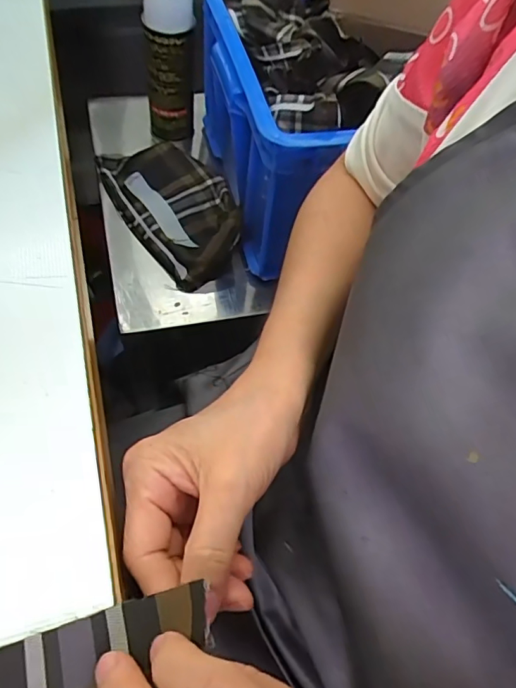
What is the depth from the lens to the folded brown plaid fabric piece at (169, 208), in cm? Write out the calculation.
Opposite edges: (102, 156), (193, 292)
Real span across the line of sight ≈ 21.3 cm
Span in the image = √((193 − 102)² + (292 − 156)²) = 164 px
Focal length ≈ 500 px
Distance from the camera = focal length × real span / span in the image = 500 × 21.3 / 164 = 64.9 cm
